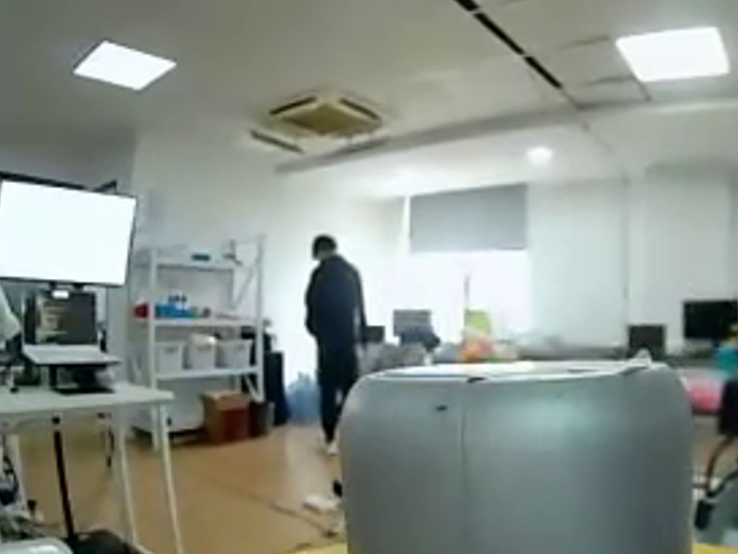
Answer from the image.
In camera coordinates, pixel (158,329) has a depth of 15 ft.
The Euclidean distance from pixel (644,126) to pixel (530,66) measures 4 ft.
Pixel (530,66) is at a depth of 11 ft.
